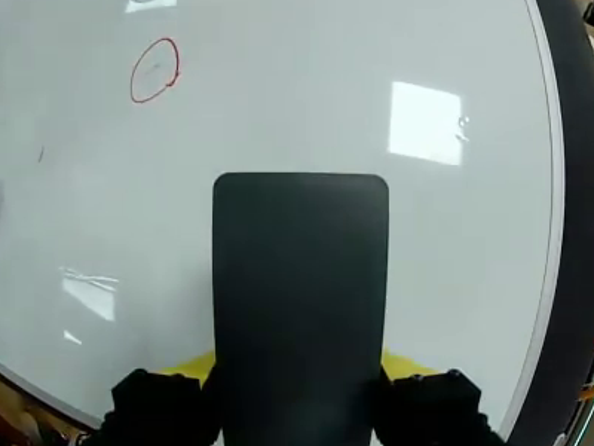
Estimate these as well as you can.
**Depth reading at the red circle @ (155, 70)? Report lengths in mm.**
205 millimeters

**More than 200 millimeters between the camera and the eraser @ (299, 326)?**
no

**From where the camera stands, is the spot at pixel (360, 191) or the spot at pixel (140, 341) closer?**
the spot at pixel (360, 191)

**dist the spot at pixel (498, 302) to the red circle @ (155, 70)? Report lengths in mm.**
315 millimeters

